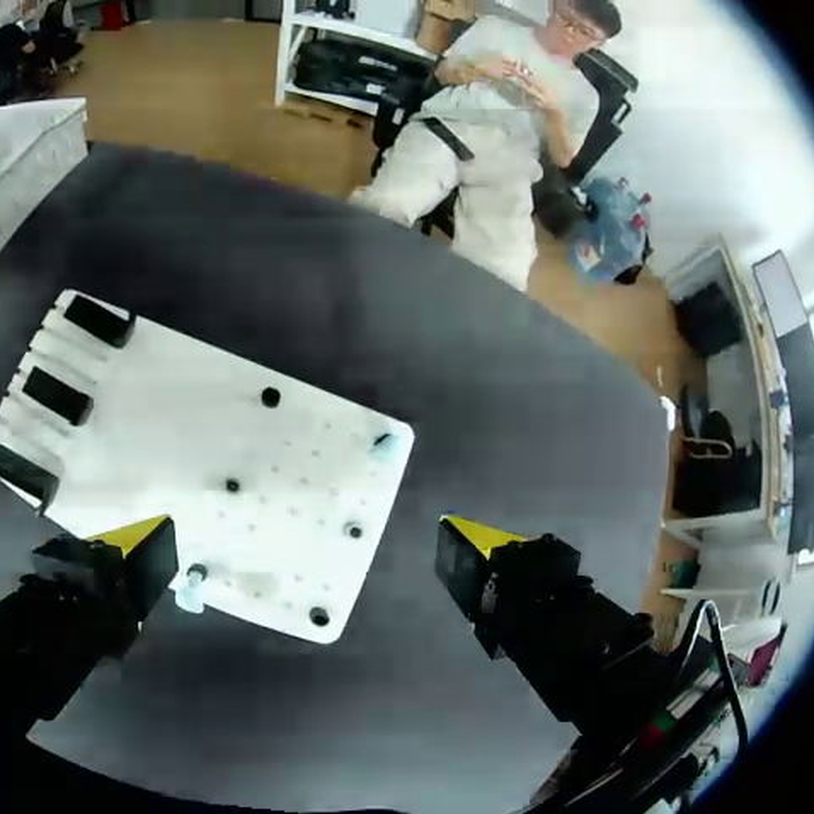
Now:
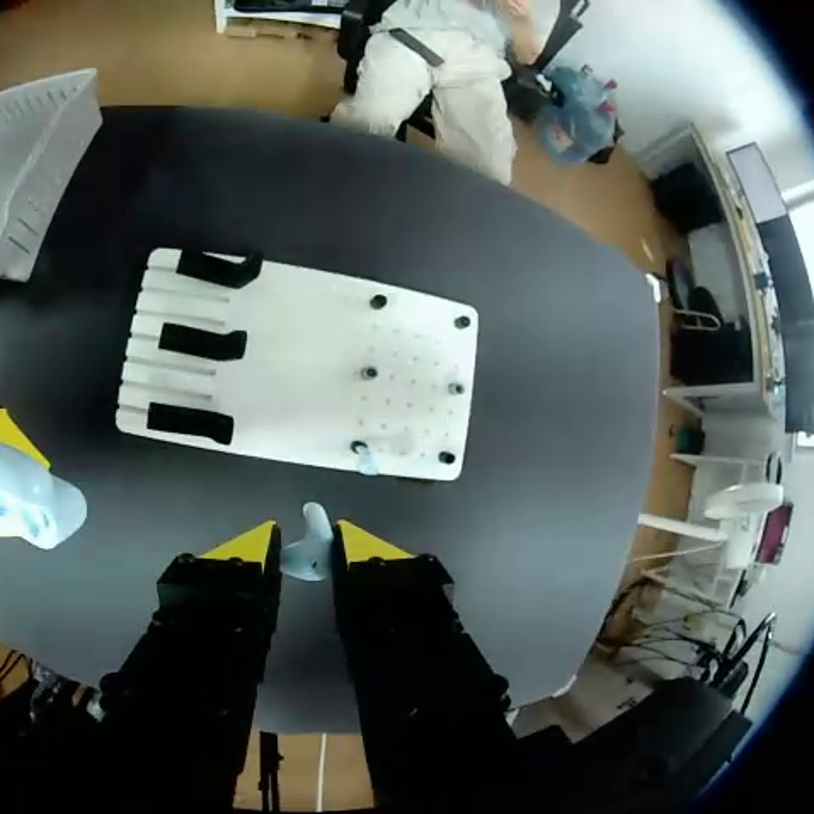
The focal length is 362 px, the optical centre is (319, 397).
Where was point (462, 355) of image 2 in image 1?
[374, 488]
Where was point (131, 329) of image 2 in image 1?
[20, 366]
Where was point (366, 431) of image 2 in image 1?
[214, 556]
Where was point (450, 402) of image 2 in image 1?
[341, 547]
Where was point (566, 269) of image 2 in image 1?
[558, 388]
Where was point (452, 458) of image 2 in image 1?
[326, 620]
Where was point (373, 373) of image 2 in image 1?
[239, 487]
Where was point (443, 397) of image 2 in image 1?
[332, 538]
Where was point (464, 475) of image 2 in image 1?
[342, 645]
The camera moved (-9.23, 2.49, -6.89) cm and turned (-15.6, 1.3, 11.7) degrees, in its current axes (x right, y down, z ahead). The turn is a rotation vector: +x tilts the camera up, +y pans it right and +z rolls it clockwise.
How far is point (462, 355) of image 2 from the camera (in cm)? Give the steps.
Match in image 1: (374, 488)
Lens distortion: too large to triangulate
Depth by eye ~ 30.4 cm
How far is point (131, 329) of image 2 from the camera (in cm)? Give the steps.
Match in image 1: (20, 366)
Lens distortion: too large to triangulate
Depth by eye ~ 26.6 cm
